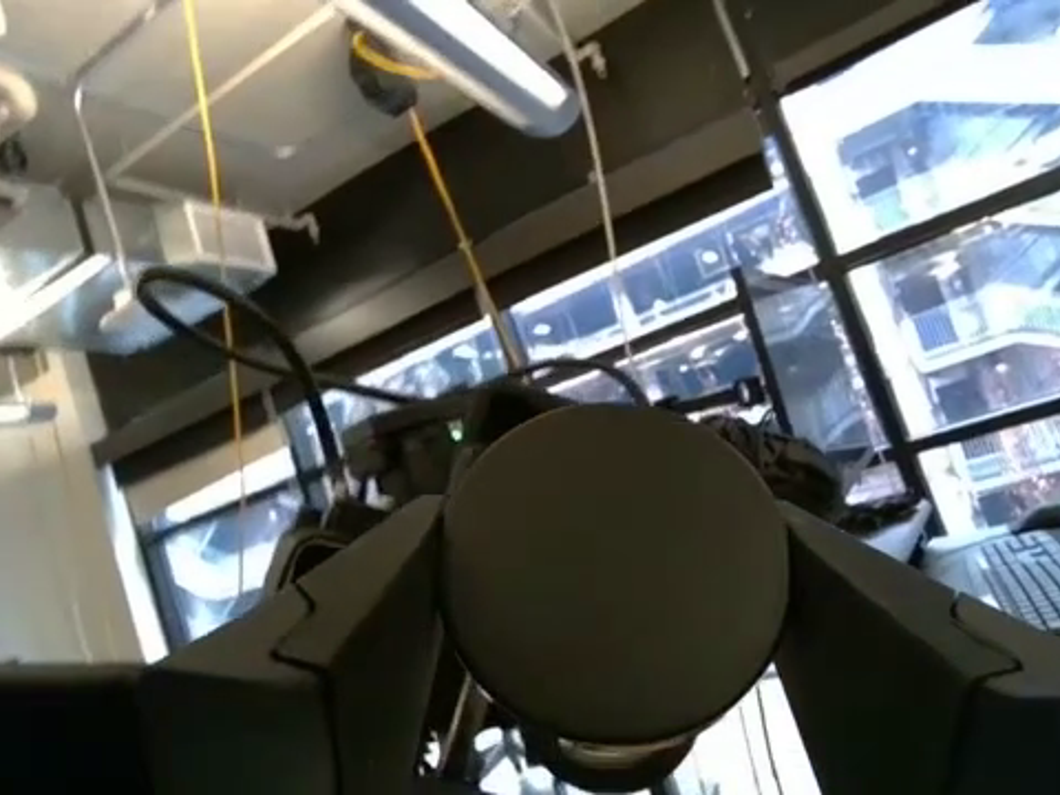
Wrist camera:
Operator: For a 0.02 meters opening, is the dark disc at [617, 526] narrow enough?
Robot: No.
Operator: How far does the dark disc at [617, 526] lie from the point of view of this shot? In m, please. Use a full sentence.
Robot: The photo places the dark disc at [617, 526] at a depth of 0.093 meters.
